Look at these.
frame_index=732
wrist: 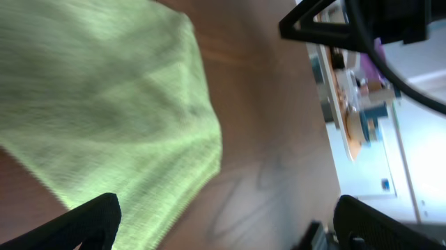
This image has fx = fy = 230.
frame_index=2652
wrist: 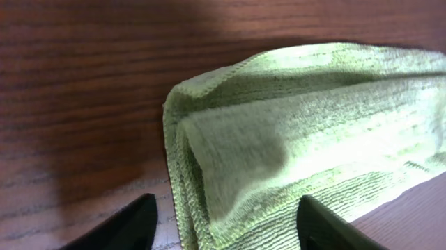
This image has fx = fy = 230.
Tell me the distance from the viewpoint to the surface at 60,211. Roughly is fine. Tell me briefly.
98 millimetres or so.
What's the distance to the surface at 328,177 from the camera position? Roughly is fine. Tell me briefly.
145 millimetres or so.
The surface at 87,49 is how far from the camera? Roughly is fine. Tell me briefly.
Roughly 101 millimetres from the viewpoint.
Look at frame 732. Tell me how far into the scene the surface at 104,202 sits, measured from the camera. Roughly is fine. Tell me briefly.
About 85 millimetres from the camera.
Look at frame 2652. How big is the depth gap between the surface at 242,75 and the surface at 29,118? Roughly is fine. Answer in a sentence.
Depth difference is 34 millimetres.
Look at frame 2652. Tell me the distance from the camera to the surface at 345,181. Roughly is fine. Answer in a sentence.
Its depth is about 153 millimetres.
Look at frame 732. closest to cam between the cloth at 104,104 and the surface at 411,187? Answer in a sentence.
The cloth at 104,104 is closer.
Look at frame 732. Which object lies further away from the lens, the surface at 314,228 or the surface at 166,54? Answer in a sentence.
The surface at 314,228, it's more distant.
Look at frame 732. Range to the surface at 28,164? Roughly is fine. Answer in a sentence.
The surface at 28,164 sits about 154 millimetres away.
